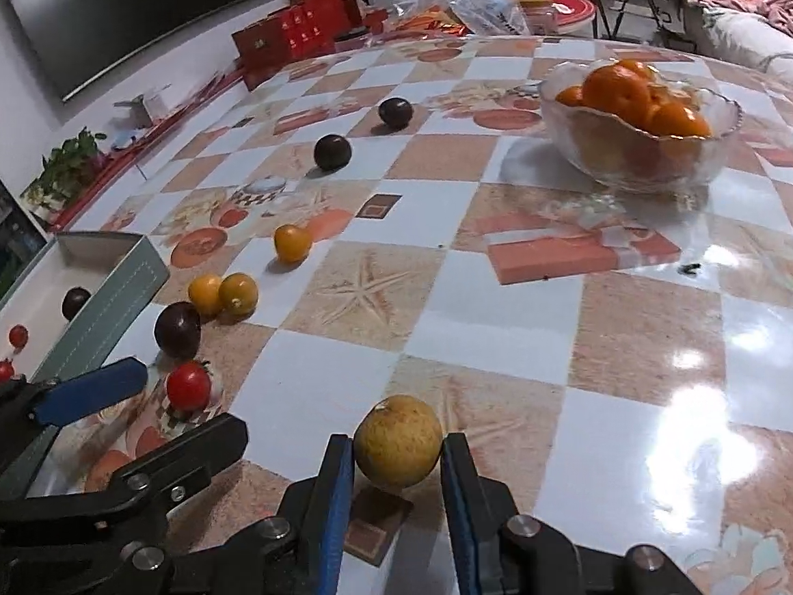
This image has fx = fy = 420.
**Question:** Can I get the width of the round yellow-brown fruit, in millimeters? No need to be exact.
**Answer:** 24

